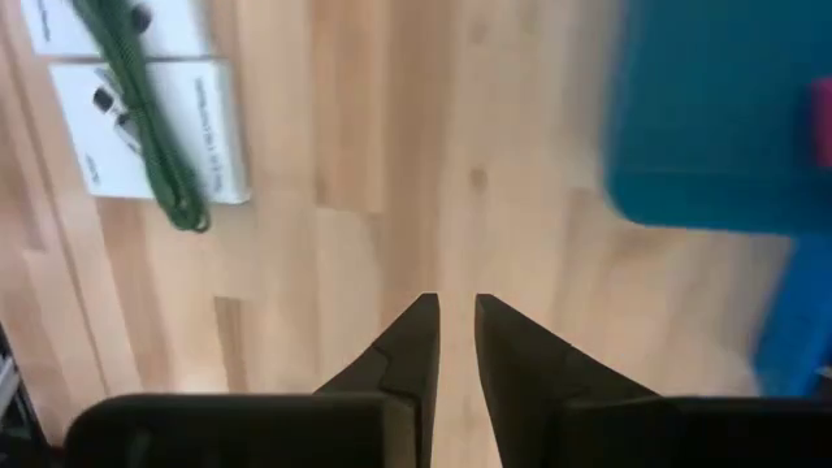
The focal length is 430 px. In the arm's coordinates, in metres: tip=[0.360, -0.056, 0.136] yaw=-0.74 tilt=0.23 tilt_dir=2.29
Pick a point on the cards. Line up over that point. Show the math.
Cards: pixel (208, 128)
Where the gripper would land: (494, 188)
Gap right in the image ≈ -0.170 m
Gap up in the image ≈ 0.032 m
Image right, in the arm's axes = (cos(yaw), sin(yaw)) = (cos(-0.74), sin(-0.74)) = (0.738, -0.674)
Image up, in the arm's axes = (-sin(yaw), cos(yaw)) = (0.674, 0.738)
Move = gap right × image right + gap up × image up = -0.170 × (0.738, -0.674) + 0.032 × (0.674, 0.738) = (-0.104, 0.138) m
Target = tip + move = (0.360, -0.056) + (-0.104, 0.138) = (0.256, 0.082) m
Length of the move = √((-0.104)² + 0.138²) = 0.173 m
Lined up before moving (within 0.02 m)? 0.173 ≥ 0.02, so no
